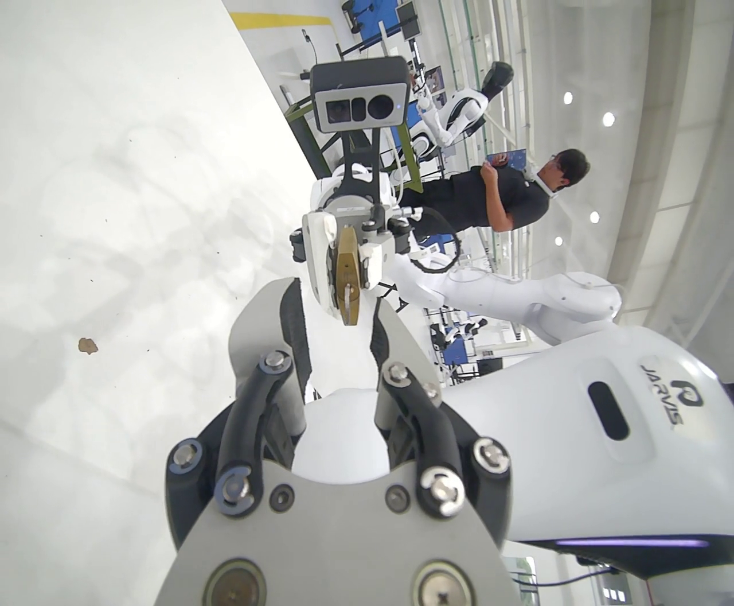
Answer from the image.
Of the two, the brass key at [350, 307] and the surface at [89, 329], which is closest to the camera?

brass key at [350, 307]

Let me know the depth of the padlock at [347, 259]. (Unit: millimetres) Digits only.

137

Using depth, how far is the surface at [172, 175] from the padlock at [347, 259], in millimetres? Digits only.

283

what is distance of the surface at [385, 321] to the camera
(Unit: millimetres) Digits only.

114

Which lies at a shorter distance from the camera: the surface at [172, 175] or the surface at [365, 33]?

surface at [172, 175]

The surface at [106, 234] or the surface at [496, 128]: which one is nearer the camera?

surface at [106, 234]

